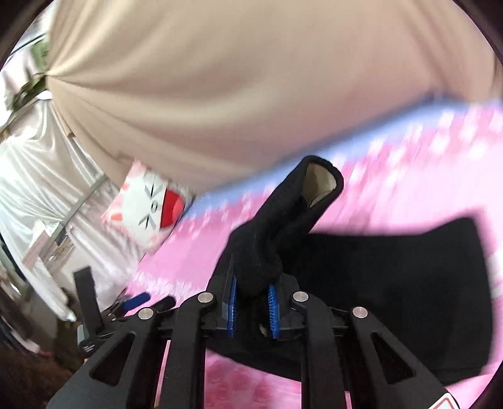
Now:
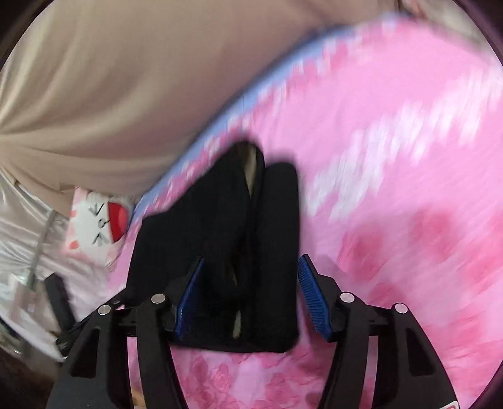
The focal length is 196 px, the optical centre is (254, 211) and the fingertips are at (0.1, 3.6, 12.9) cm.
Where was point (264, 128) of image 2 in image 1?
[380, 193]
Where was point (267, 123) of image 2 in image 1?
[383, 188]
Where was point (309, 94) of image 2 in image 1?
[428, 173]
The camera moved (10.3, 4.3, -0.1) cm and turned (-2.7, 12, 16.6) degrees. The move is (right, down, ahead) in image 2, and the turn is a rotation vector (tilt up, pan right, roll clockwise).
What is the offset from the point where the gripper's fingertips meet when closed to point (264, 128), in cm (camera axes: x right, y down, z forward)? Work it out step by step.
Same point in image 1: (380, 193)
Lens distortion: too large to triangulate
Depth by eye ~ 27.5 cm
Right of the camera ~ 1.6 cm
Down from the camera ~ -12.5 cm
Offset = (right, down, depth) - fingertips = (1.6, -12.5, 27.5) - (0.1, 3.6, 12.9) = (1.5, -16.1, 14.6) cm
If I closed now, would that point be between the fingertips? no
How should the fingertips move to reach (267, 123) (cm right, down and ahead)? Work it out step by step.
Same point in image 1: (383, 188)
Lens distortion: too large to triangulate
Depth by eye ~ 27.6 cm
Right of the camera ~ 2.0 cm
Down from the camera ~ -13.4 cm
Offset = (right, down, depth) - fingertips = (2.0, -13.4, 27.6) - (0.1, 3.6, 12.9) = (1.9, -17.0, 14.7) cm
If I closed now, would that point be between the fingertips? no
